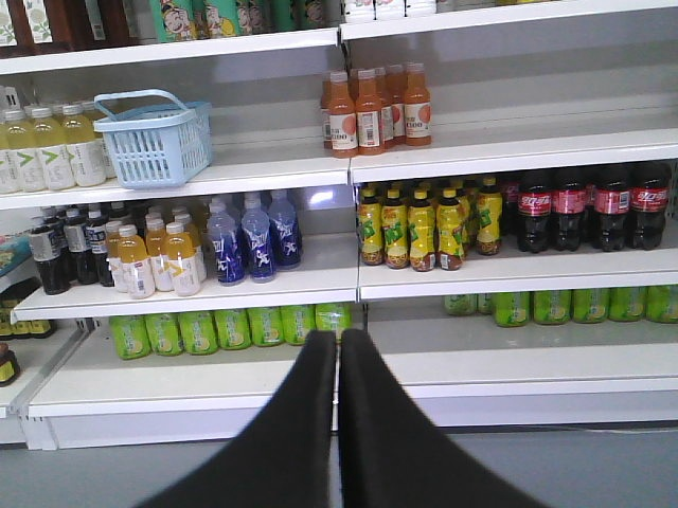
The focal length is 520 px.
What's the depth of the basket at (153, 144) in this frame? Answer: 1.12 meters
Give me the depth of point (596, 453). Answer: 1.27 meters
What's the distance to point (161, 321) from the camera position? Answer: 1.50 meters
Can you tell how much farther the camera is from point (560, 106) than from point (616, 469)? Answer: 0.21 meters
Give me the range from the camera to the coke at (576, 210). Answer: 1.31 meters
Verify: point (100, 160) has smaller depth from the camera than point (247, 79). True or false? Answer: true
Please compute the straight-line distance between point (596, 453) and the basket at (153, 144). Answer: 1.25 meters
